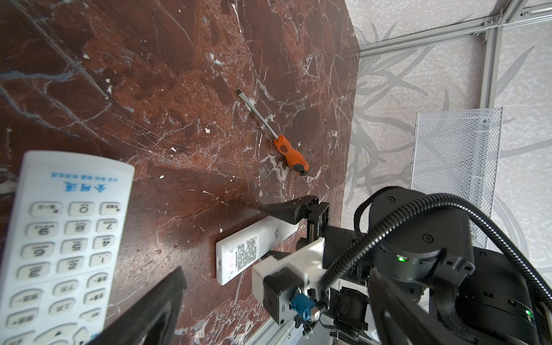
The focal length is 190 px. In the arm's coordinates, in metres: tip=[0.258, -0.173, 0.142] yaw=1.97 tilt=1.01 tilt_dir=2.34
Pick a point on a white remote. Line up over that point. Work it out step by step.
White remote: pixel (73, 188)
Going straight down, the gripper lands at: (143, 221)
Gap right in the picture ≈ -0.042 m
Gap up in the picture ≈ 0.038 m
Picture right, in the arm's axes = (cos(yaw), sin(yaw)) = (cos(1.97), sin(1.97)) = (-0.389, 0.921)
Picture up, in the arm's axes = (-sin(yaw), cos(yaw)) = (-0.921, -0.389)
Move = gap right · picture right + gap up · picture up = -0.042 · (-0.389, 0.921) + 0.038 · (-0.921, -0.389) = (-0.019, -0.053) m
Goal = tip + move = (0.258, -0.173) + (-0.019, -0.053) = (0.239, -0.226) m
Length of the move = √((-0.019)² + (-0.053)²) = 0.056 m
Lined up already (within 0.02 m)? 0.056 ≥ 0.02, so no
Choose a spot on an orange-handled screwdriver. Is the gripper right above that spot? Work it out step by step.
Orange-handled screwdriver: pixel (296, 161)
Going straight down, the gripper lands at: (143, 221)
Gap right in the picture ≈ 0.229 m
Gap up in the picture ≈ 0.030 m
Picture right, in the arm's axes = (cos(yaw), sin(yaw)) = (cos(1.97), sin(1.97)) = (-0.389, 0.921)
Picture up, in the arm's axes = (-sin(yaw), cos(yaw)) = (-0.921, -0.389)
Move = gap right · picture right + gap up · picture up = 0.229 · (-0.389, 0.921) + 0.030 · (-0.921, -0.389) = (-0.117, 0.199) m
Goal = tip + move = (0.258, -0.173) + (-0.117, 0.199) = (0.141, 0.026) m
Length of the move = √((-0.117)² + 0.199²) = 0.231 m
Lined up (within 0.02 m)? 0.231 ≥ 0.02, so no
